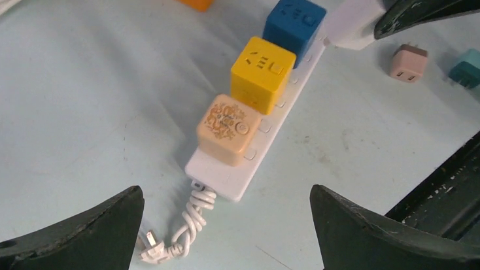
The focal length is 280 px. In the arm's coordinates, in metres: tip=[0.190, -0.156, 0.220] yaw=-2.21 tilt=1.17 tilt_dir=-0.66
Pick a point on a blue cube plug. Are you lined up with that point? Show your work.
Blue cube plug: pixel (293, 21)
Going straight down, the gripper lands at: (222, 220)
Error right in the image ≈ 0.085 m
Error up in the image ≈ 0.231 m
Image right, in the arm's axes = (cos(yaw), sin(yaw)) = (cos(-2.21), sin(-2.21)) = (-0.597, -0.803)
Image up, in the arm's axes = (-sin(yaw), cos(yaw)) = (0.803, -0.597)
Move = error right × image right + error up × image up = 0.085 × (-0.597, -0.803) + 0.231 × (0.803, -0.597) = (0.135, -0.206) m
Goal = tip + move = (0.190, -0.156) + (0.135, -0.206) = (0.325, -0.362) m
Distance to move = √(0.135² + (-0.206)²) = 0.246 m
Lined up (within 0.02 m)? 0.246 ≥ 0.02, so no
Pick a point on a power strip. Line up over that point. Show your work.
Power strip: pixel (224, 178)
Going straight down, the gripper lands at: (222, 220)
Error right in the image ≈ 0.001 m
Error up in the image ≈ 0.048 m
Image right, in the arm's axes = (cos(yaw), sin(yaw)) = (cos(-2.21), sin(-2.21)) = (-0.597, -0.803)
Image up, in the arm's axes = (-sin(yaw), cos(yaw)) = (0.803, -0.597)
Move = error right × image right + error up × image up = 0.001 × (-0.597, -0.803) + 0.048 × (0.803, -0.597) = (0.038, -0.029) m
Goal = tip + move = (0.190, -0.156) + (0.038, -0.029) = (0.228, -0.185) m
Distance to move = √(0.038² + (-0.029)²) = 0.048 m
Lined up before moving (within 0.02 m)? 0.048 ≥ 0.02, so no
